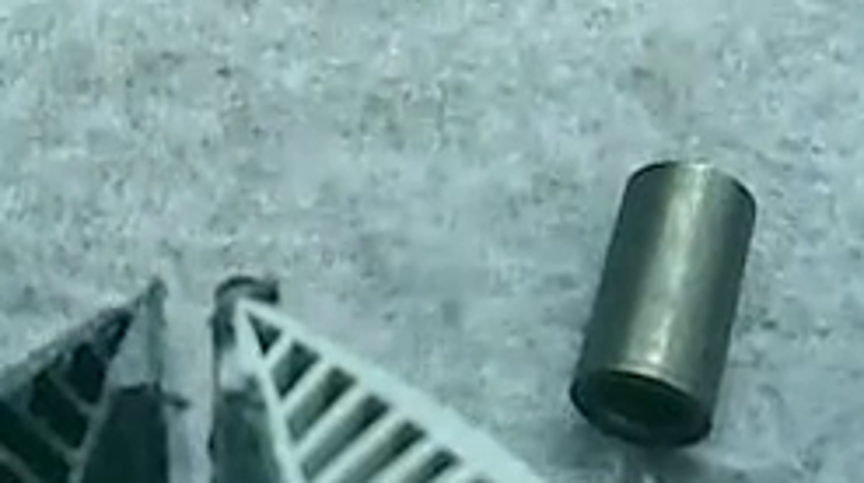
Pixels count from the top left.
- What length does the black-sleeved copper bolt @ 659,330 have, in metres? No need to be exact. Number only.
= 0.04
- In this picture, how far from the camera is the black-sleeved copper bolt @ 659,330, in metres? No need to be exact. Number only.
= 0.20
